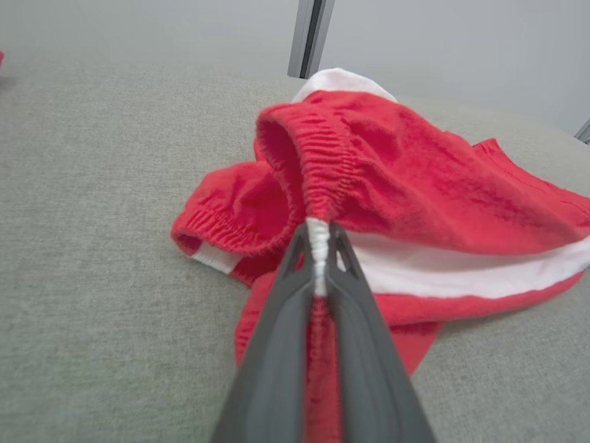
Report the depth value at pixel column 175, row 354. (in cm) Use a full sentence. Pixel column 175, row 354 is at a depth of 12.9cm.
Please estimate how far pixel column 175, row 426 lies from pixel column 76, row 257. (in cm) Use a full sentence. Measured in 3D, the distance from pixel column 175, row 426 to pixel column 76, row 257 is 8.9cm.
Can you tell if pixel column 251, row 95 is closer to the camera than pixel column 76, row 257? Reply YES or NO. NO
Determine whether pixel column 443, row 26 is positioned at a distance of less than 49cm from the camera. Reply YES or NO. NO
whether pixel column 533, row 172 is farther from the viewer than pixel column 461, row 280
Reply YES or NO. YES
